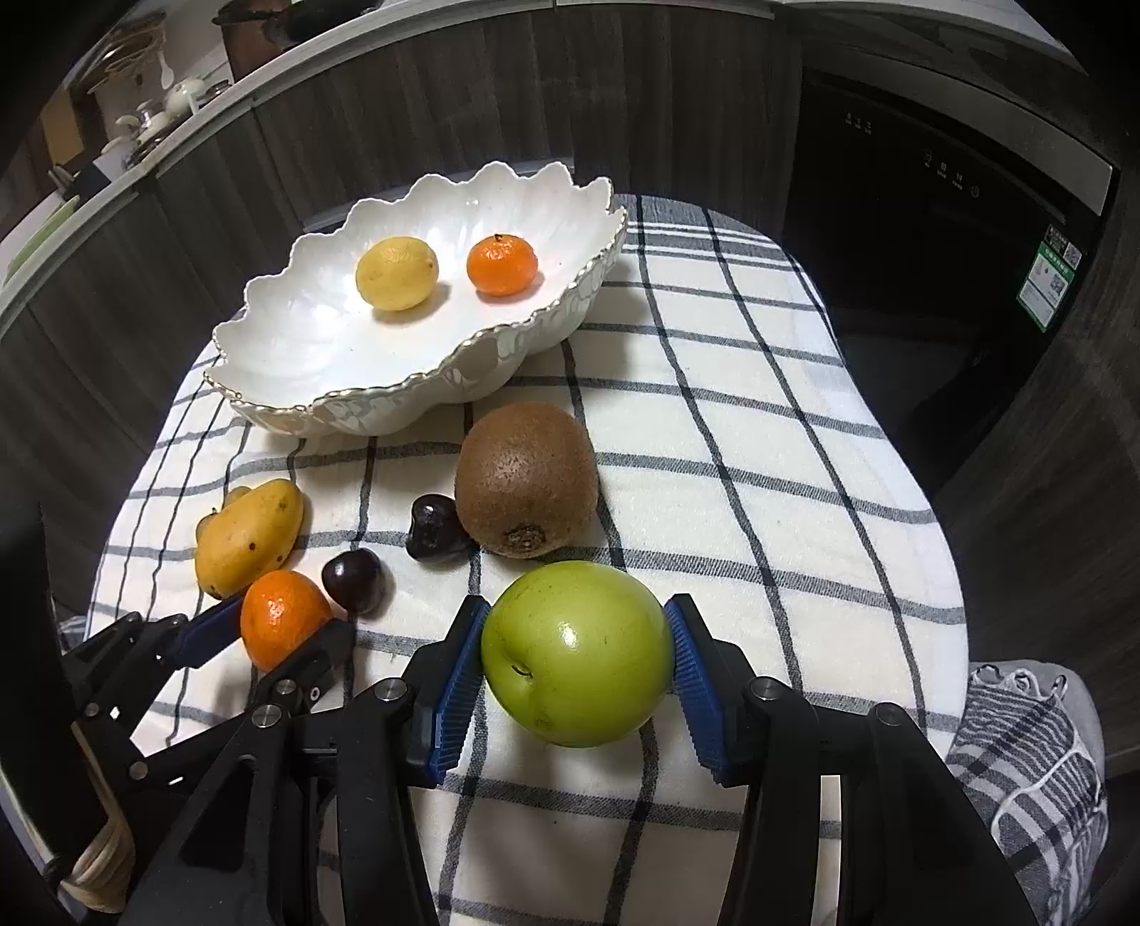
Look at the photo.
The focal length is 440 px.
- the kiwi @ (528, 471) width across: 0.05 m
